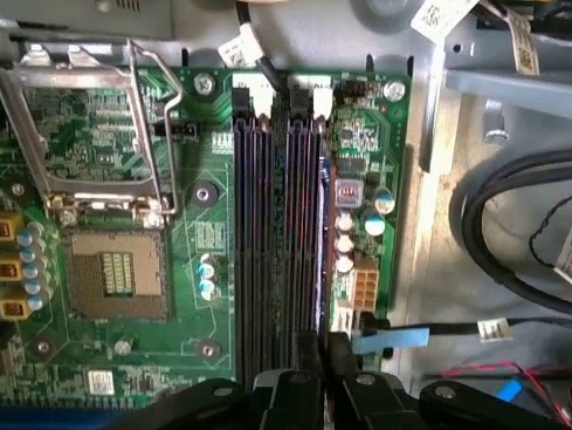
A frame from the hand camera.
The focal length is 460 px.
Which is closest to the camera between the point at x=324, y=147 and the point at x=570, y=264? the point at x=324, y=147
How much distance separates the camera from the point at x=264, y=339? about 20.6 cm
If I'm looking through this camera, how far away is the point at x=9, y=273? about 19.3 cm
How far away does the point at x=92, y=330 sit from the point where this was shot? about 21.0 cm
